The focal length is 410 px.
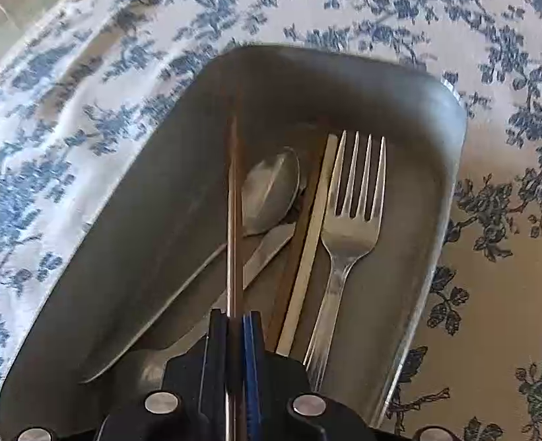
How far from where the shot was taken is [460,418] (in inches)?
5.38

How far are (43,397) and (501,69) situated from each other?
0.31 m

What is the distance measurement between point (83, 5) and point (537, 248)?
1.585 feet

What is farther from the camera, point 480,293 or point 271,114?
point 271,114

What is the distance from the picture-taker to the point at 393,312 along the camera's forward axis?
0.537ft

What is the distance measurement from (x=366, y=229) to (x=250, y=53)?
10.0cm

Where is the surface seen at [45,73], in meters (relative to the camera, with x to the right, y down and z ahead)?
(-0.208, -0.140, 0.321)

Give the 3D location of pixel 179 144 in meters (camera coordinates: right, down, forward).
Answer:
(-0.041, -0.035, 0.180)

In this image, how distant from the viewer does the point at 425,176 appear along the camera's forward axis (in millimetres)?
189

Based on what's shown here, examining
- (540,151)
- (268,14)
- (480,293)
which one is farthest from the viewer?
(268,14)

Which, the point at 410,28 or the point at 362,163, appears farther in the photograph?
the point at 410,28

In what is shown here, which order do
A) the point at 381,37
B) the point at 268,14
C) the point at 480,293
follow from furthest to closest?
the point at 268,14 → the point at 381,37 → the point at 480,293

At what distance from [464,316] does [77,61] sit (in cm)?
34.8

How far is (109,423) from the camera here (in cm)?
6.8

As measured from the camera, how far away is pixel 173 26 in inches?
12.28

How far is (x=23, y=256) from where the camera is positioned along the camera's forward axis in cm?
21.3

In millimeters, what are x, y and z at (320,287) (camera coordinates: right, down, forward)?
(21, 28, 172)

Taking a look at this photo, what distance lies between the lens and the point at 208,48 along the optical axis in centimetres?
28.3

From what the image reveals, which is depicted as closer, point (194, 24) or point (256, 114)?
point (256, 114)

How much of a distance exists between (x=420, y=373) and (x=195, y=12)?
12.52 inches

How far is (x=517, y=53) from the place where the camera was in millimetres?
231

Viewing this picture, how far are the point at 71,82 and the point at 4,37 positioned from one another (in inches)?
9.81

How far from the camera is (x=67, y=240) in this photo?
8.41 inches
